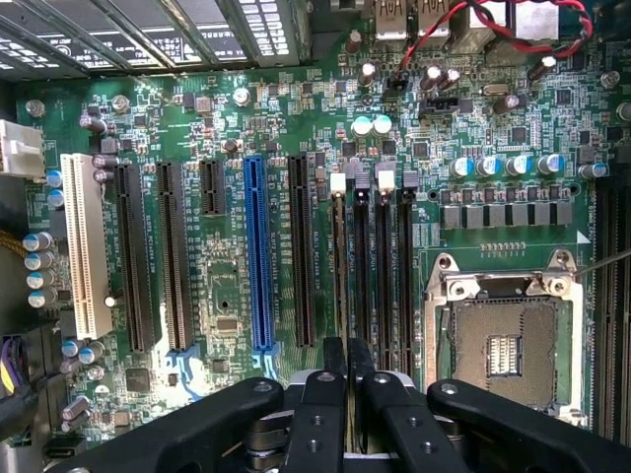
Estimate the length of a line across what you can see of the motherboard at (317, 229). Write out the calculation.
True size ≈ 26.5 cm
Edge pixels: (52, 239), (595, 220)
Size in the image = √((595 - 52)² + (239 - 220)²) = 543 px
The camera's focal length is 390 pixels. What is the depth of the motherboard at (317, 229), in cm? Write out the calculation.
Distance from the camera = focal length × true size / size in the image = 390 × 26.5 / 543 = 19.0 cm
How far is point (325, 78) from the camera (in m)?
0.183
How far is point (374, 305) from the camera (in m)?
0.189
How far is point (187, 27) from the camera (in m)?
0.144
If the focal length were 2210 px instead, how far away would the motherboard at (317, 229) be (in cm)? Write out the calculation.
Distance from the camera = focal length × true size / size in the image = 2210 × 26.5 / 543 = 107.9 cm
